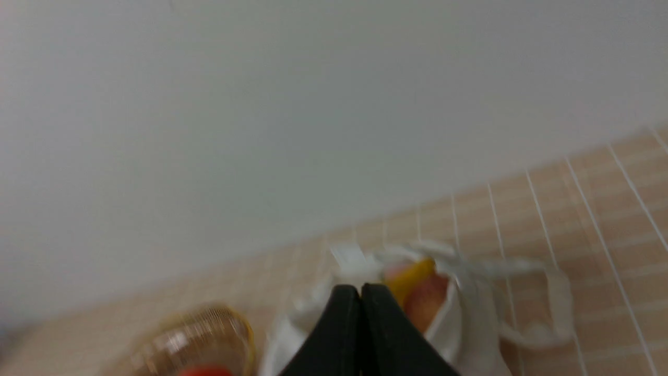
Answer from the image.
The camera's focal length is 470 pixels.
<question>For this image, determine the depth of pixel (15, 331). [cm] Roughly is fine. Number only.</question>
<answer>84</answer>
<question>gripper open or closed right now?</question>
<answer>Looks closed</answer>
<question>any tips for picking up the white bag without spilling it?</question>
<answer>Grip by the handles, lift slowly</answer>
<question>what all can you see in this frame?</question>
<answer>A white plastic bag with yellow and reddish items in it, a round brown basket with something red, a tiled surface, a plain grey wall and the dark gripper tips.</answer>
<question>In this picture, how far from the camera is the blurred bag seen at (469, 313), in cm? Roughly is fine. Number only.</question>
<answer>35</answer>
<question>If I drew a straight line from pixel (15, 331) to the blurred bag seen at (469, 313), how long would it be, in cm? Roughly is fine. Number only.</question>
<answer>84</answer>
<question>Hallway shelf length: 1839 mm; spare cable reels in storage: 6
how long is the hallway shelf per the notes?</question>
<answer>The hallway shelf is 1839 mm long.</answer>
